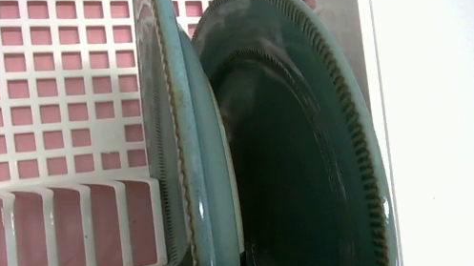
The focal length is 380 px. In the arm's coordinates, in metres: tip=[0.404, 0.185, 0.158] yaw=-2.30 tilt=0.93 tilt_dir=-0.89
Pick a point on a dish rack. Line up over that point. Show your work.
Dish rack: pixel (43, 210)
Where the gripper would land: (188, 227)
Error right in the picture: about -0.099 m
Error up in the picture: about 0.015 m
Picture right, in the arm's axes = (cos(yaw), sin(yaw)) = (cos(-2.30), sin(-2.30)) = (-0.666, -0.746)
Picture up, in the arm's axes = (-sin(yaw), cos(yaw)) = (0.746, -0.666)
Move = error right * picture right + error up * picture up = -0.099 * (-0.666, -0.746) + 0.015 * (0.746, -0.666) = (0.077, 0.064) m
Target = tip + move = (0.404, 0.185) + (0.077, 0.064) = (0.481, 0.249) m
Distance to move = sqrt(0.077^2 + 0.064^2) = 0.100 m
Lined up before the move (within 0.02 m)? 0.100 >= 0.02, so no
